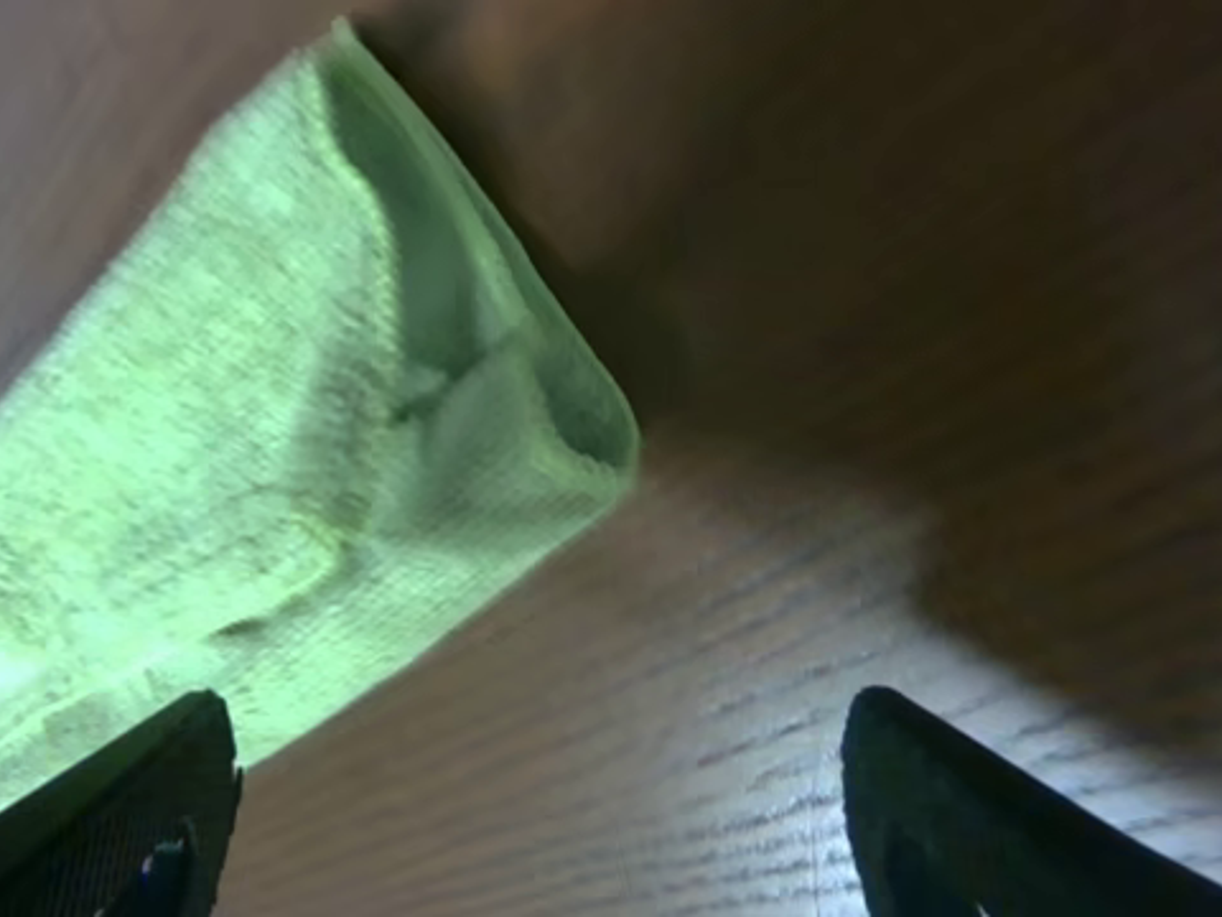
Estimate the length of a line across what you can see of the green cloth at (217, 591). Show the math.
Actual size ~ 10.0 cm
Edge pixels: (38, 359), (318, 723)
Apparent size = sqrt((318 - 38)**2 + (723 - 359)**2) = 459 px
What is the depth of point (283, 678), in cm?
16.7
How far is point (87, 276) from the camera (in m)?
0.212
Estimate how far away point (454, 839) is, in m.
0.163
